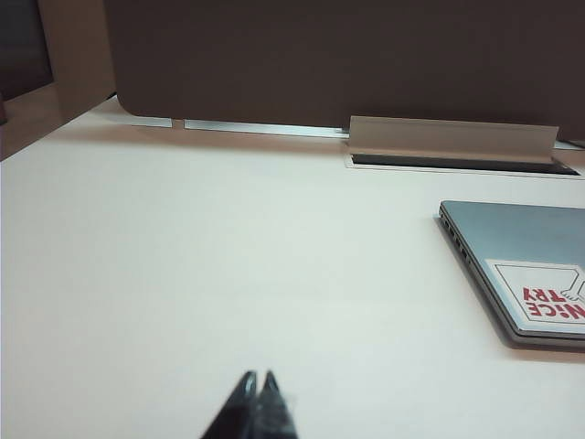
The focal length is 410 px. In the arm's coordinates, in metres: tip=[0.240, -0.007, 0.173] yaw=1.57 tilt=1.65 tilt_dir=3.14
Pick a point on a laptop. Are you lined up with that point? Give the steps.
Laptop: at (521, 265)
Spot straight below the gripper: below the image
Offset right in the image ≈ 0.222 m
Offset up in the image ≈ 0.272 m
Image right, in the arm's axes = (cos(yaw), sin(yaw)) = (cos(1.57), sin(1.57)) = (0.001, 1.000)
Image up, in the arm's axes = (-sin(yaw), cos(yaw)) = (-1.000, 0.001)
Move = offset right × image right + offset up × image up = 0.222 × (0.001, 1.000) + 0.272 × (-1.000, 0.001) = (-0.272, 0.222) m
New position = tip + move = (0.240, -0.007) + (-0.272, 0.222) = (-0.032, 0.215) m
Length of the move = √((-0.272)² + 0.222²) = 0.351 m
Lined up (within 0.02 m)? 0.351 ≥ 0.02, so no
